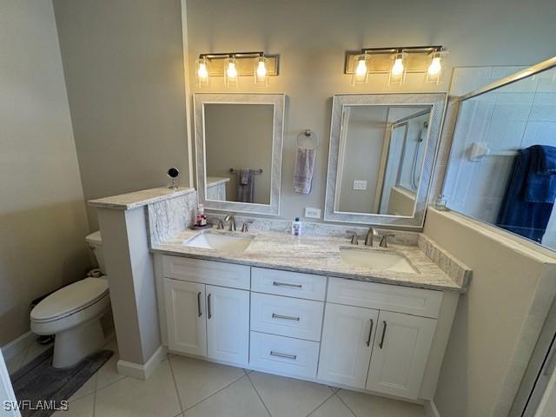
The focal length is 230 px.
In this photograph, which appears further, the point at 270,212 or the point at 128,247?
the point at 270,212

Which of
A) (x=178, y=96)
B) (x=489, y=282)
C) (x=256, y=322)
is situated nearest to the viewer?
(x=489, y=282)

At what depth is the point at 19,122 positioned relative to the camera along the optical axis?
60.9 inches

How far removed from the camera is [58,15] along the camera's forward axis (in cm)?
168

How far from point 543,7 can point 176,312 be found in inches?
110

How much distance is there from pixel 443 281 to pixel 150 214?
5.46ft

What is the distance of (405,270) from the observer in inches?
54.2

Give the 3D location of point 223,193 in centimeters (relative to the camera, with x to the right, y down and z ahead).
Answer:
(-44, -12, 184)

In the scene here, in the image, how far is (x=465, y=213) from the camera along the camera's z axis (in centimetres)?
136

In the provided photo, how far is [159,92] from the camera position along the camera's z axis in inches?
66.2

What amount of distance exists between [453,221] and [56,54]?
2955 millimetres

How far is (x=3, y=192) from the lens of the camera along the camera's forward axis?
1492 mm

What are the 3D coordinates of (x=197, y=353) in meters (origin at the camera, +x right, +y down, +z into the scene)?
(-0.55, 0.98, 1.55)

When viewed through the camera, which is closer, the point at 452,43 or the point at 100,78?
the point at 452,43

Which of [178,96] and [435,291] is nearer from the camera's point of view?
[435,291]

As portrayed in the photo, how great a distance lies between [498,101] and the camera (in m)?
1.30

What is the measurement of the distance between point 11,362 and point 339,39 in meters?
3.06

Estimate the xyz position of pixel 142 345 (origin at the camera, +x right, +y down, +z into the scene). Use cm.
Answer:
(-85, 86, 143)

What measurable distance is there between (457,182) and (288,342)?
1483 millimetres

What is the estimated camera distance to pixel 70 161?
1887mm

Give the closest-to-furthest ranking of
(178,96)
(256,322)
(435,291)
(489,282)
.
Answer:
(489,282)
(435,291)
(256,322)
(178,96)

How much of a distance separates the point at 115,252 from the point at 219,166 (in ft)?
2.93

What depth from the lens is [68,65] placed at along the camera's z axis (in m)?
1.76
